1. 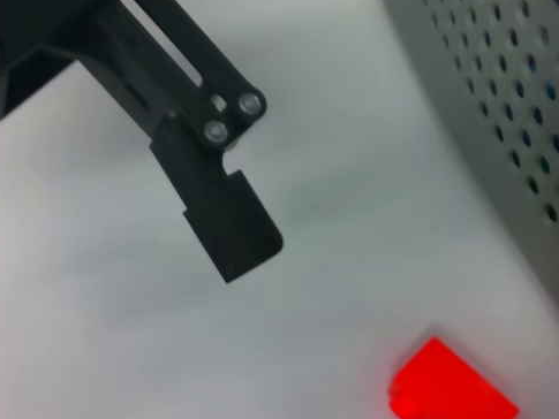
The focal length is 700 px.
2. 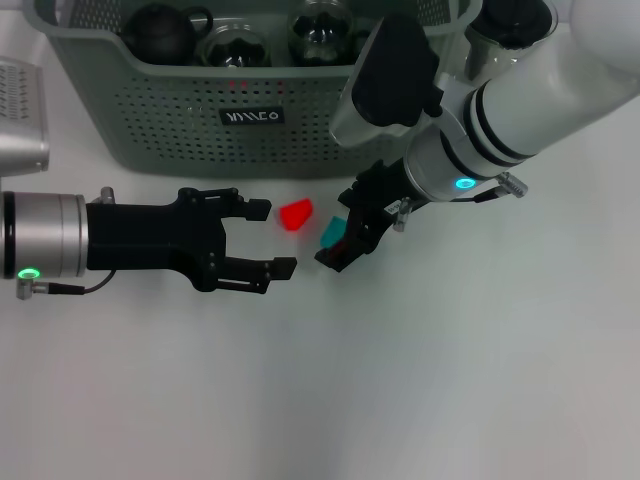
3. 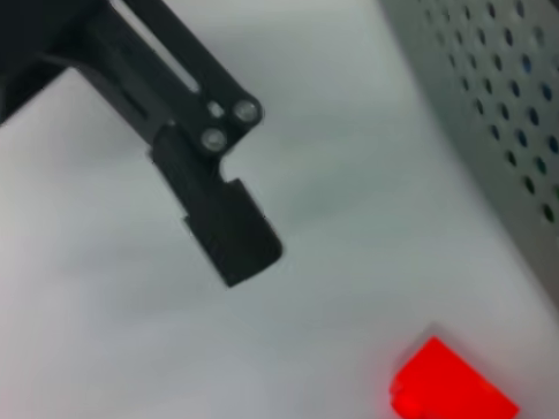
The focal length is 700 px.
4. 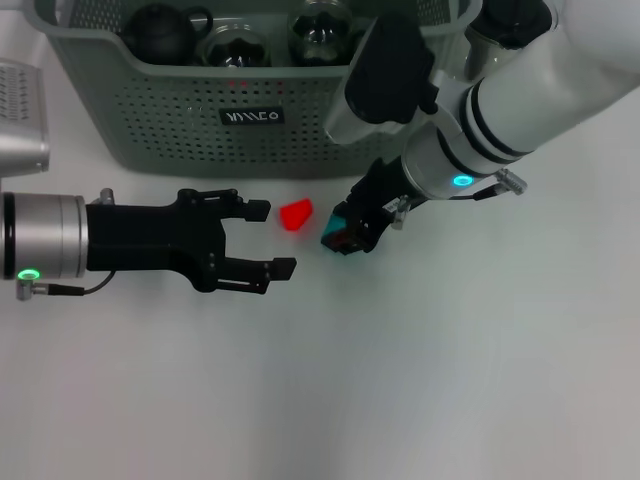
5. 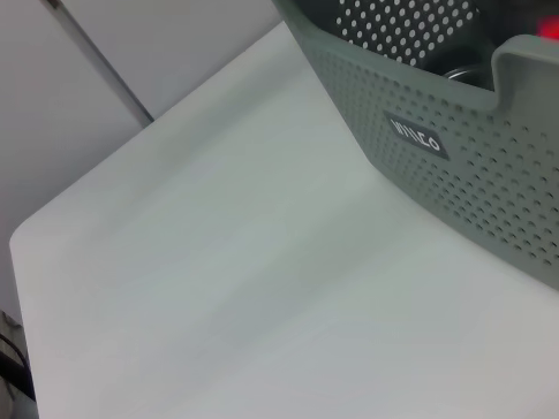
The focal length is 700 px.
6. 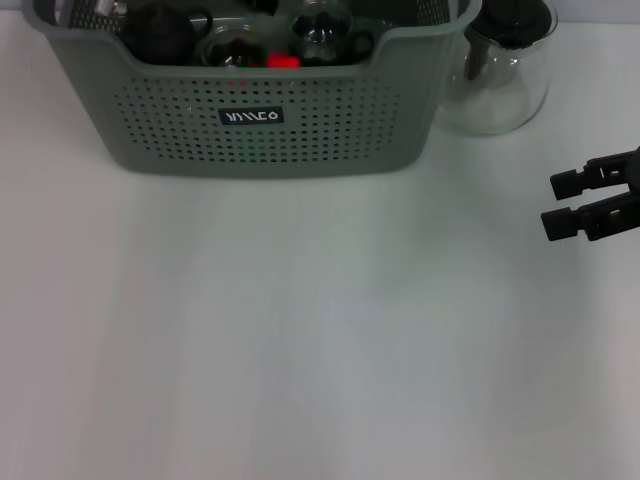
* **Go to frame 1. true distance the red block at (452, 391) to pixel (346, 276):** 51 mm
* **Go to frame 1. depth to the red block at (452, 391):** 200 mm
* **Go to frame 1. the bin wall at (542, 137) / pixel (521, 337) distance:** 65 mm
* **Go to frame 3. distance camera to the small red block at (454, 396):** 198 mm
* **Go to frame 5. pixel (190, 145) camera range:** 758 mm
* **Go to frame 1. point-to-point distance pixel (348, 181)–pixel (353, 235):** 22 mm
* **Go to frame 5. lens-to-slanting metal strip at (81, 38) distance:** 804 mm
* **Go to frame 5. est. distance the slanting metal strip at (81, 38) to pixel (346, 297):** 494 mm
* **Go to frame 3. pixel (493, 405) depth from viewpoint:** 197 mm
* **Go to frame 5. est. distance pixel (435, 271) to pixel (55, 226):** 487 mm
